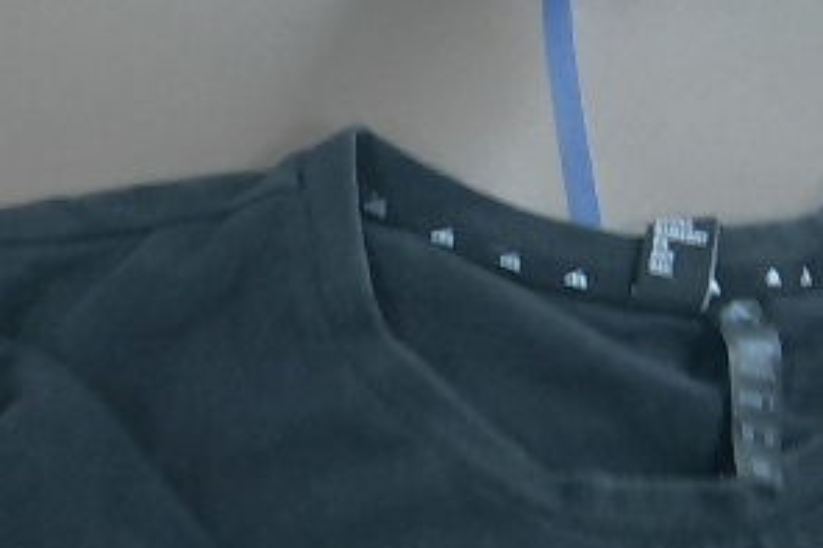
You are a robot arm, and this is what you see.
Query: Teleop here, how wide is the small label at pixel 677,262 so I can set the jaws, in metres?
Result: About 0.022 m.
